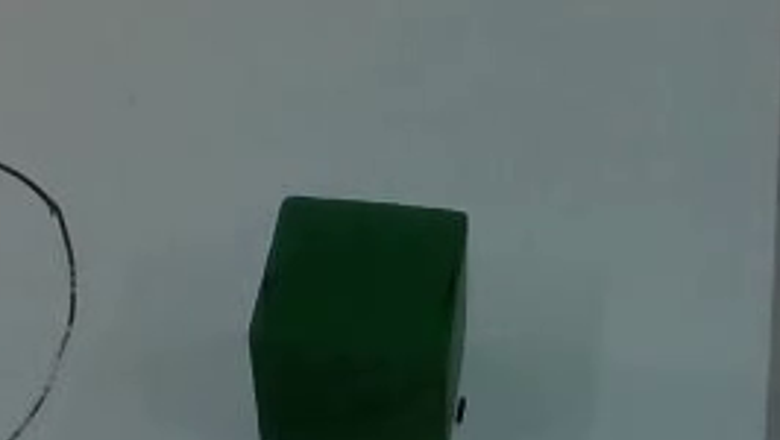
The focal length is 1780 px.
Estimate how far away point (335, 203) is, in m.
0.46
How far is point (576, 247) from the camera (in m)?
0.52
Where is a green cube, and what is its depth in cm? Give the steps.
Pixel: (362, 335)
Edge pixels: (250, 326), (461, 341)
Apparent size = √((461 − 250)² + (341 − 326)²) = 212 px
Actual size ≈ 5.1 cm
Depth = focal length × actual size / apparent size = 1780 × 5.1 / 212 = 42.8 cm
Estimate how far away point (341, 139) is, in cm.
54.9
